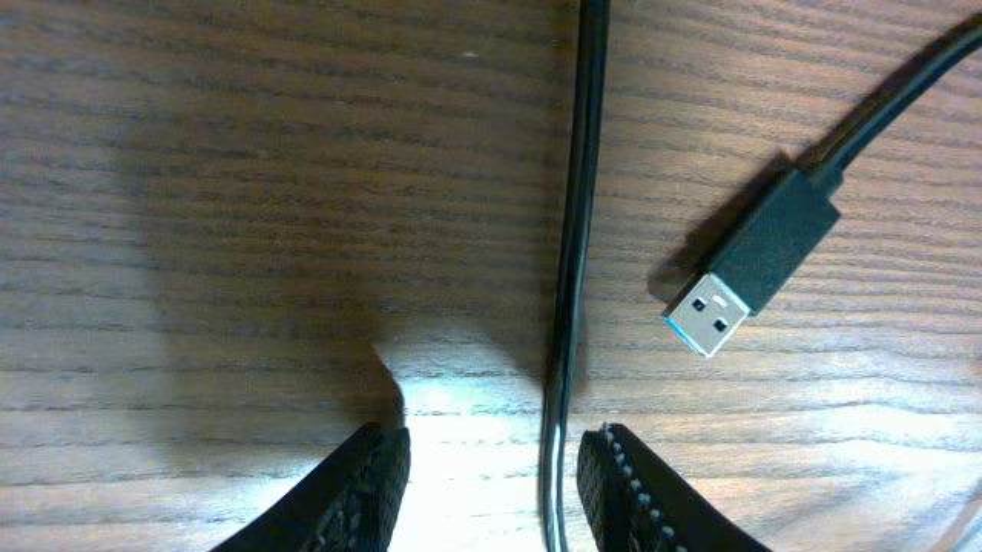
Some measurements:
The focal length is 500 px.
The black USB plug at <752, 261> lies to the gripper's right.
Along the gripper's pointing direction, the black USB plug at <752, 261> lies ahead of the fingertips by 0.018 metres.
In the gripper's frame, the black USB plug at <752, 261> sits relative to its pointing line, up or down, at 0.032 metres up.
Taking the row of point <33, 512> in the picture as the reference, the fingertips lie above it.
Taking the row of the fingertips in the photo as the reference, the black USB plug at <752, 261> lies above it.
